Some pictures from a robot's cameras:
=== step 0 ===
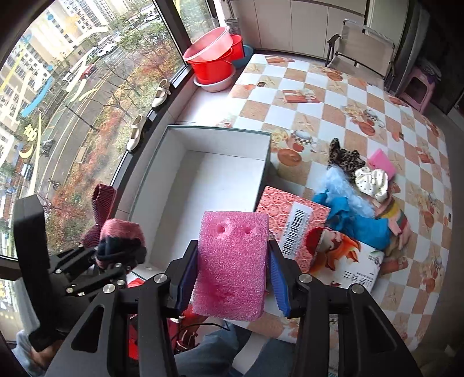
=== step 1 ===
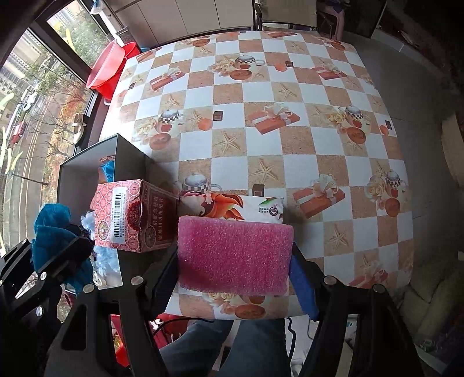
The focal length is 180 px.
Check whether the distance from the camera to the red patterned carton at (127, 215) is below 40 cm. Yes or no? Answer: yes
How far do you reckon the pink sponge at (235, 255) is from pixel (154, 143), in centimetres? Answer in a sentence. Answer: The distance separating the pink sponge at (235, 255) and pixel (154, 143) is roughly 33.5 cm.
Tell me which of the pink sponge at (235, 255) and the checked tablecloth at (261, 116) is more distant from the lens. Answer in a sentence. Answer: Between the pink sponge at (235, 255) and the checked tablecloth at (261, 116), the more distant from the lens is the checked tablecloth.
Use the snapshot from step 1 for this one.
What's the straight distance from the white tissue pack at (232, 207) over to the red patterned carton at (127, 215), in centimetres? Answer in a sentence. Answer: The direct distance between the white tissue pack at (232, 207) and the red patterned carton at (127, 215) works out to 13.4 cm.
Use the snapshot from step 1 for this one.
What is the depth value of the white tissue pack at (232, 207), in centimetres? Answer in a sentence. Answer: The camera sees the white tissue pack at (232, 207) at a depth of 24.1 cm.
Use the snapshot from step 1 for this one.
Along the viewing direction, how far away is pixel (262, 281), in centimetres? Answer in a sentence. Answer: The distance from the camera to pixel (262, 281) is 9.6 cm.
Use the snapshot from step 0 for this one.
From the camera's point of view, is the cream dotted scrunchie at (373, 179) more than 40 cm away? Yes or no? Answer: no
